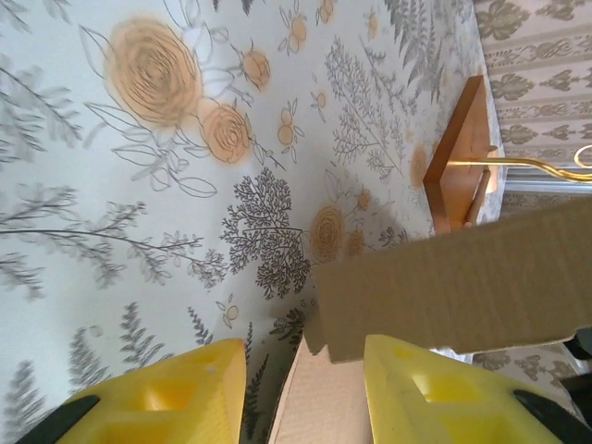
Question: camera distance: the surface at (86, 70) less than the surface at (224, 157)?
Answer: yes

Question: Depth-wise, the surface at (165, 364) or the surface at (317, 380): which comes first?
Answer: surface at (165, 364)

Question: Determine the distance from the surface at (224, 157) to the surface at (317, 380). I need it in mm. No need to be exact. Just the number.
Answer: 165

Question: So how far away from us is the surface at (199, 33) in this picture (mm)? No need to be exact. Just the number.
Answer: 155

